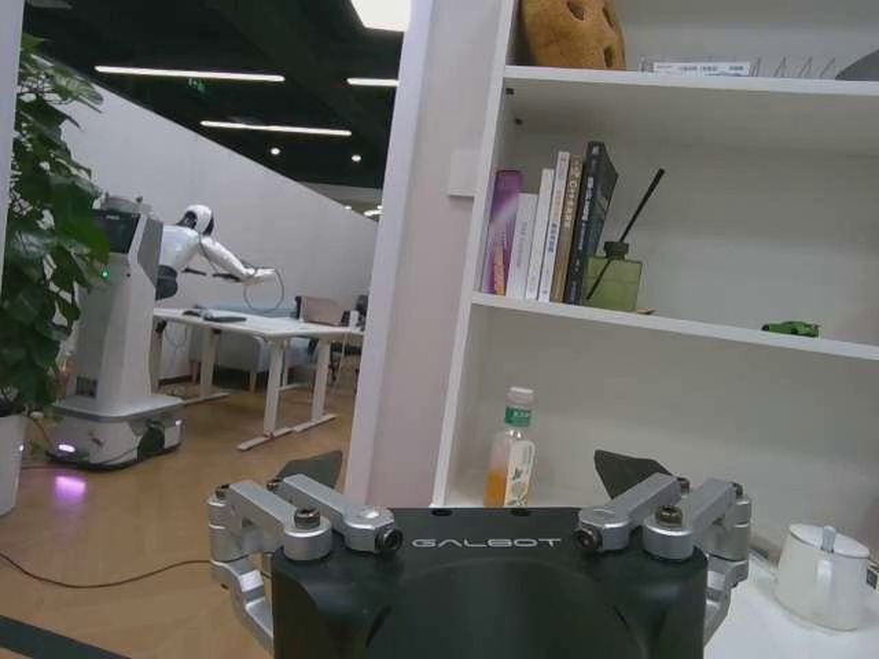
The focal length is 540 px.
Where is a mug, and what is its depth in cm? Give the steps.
Position in the image: (819, 577)
Opposite edges: (815, 623), (828, 526)
Span in the image = √((828 − 815)² + (623 − 526)²) = 98 px
Actual span ≈ 11.5 cm
Distance from the camera = focal length × actual span ÷ span in the image = 540 × 11.5 ÷ 98 = 63.4 cm
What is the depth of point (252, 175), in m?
5.17
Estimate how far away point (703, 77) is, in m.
0.75
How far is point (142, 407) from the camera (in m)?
2.76
